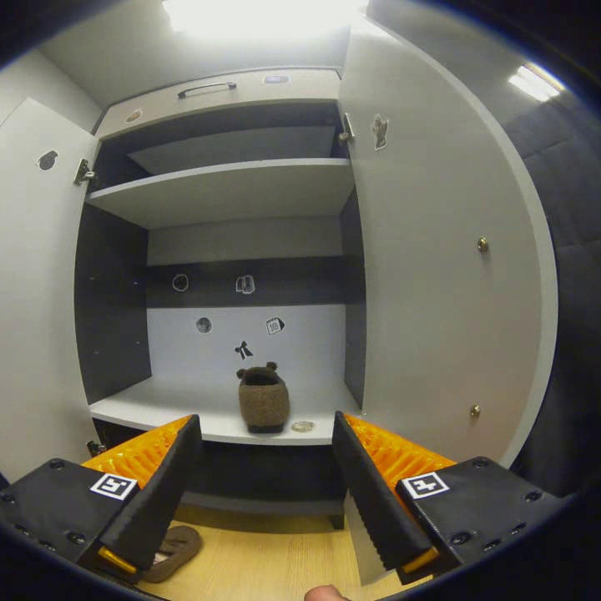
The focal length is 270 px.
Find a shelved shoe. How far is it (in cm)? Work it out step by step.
Location: (263, 398)
Edges: (238, 401), (289, 396)
Size in pixels = sqrt((289 - 238)**2 + (401 - 396)**2) = 51 px
Physical size ~ 7.7 cm
Distance from the camera = focal length * physical size / size in pixels = 270 * 7.7 / 51 = 40.8 cm
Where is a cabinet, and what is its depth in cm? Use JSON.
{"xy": [233, 189], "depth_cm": 43.1}
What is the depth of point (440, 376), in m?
0.149
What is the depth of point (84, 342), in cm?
38.9
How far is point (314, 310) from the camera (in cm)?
58.5
